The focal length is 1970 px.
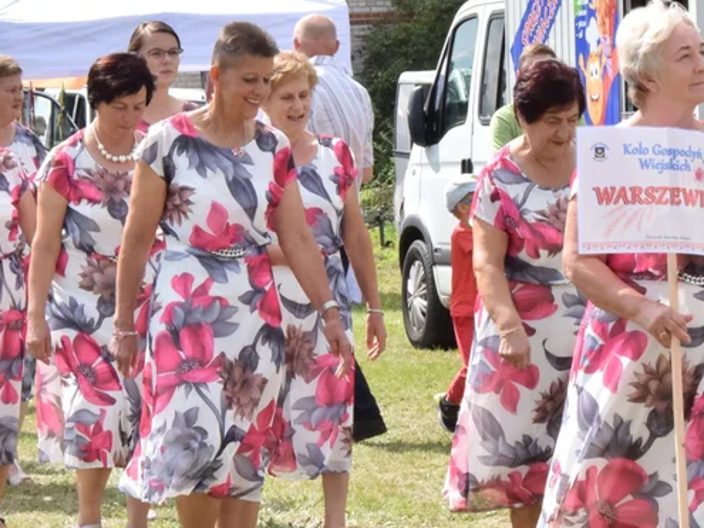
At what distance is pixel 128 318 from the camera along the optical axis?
20.0ft

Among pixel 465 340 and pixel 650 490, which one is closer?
pixel 650 490

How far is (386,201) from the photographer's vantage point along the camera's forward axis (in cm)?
2579

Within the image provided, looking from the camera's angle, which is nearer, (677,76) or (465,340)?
(677,76)

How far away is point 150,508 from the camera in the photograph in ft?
27.1

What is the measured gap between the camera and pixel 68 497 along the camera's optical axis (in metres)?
9.23

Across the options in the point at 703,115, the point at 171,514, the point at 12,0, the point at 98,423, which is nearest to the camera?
the point at 98,423

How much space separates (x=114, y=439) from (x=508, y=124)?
2836 millimetres

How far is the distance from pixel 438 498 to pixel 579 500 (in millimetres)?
3461

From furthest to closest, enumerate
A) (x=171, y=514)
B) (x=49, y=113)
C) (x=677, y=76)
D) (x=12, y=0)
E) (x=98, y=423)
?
(x=49, y=113) → (x=12, y=0) → (x=171, y=514) → (x=98, y=423) → (x=677, y=76)

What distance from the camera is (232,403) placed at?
19.9 ft

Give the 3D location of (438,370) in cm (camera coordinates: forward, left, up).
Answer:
(1306, -57, -71)

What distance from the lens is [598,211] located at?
514 centimetres

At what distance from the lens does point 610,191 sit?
5.12 meters

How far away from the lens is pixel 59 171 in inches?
286

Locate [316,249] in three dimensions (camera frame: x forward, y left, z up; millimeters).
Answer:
(6255, 112, 45)

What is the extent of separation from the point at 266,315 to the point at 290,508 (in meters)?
2.78

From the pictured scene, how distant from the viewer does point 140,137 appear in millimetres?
7463

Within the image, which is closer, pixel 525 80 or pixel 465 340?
pixel 525 80

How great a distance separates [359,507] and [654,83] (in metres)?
3.75

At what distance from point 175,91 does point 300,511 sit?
1263 centimetres

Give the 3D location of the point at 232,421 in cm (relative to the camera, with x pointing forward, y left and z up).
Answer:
(606, 36, -48)

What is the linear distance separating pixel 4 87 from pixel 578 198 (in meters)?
3.71
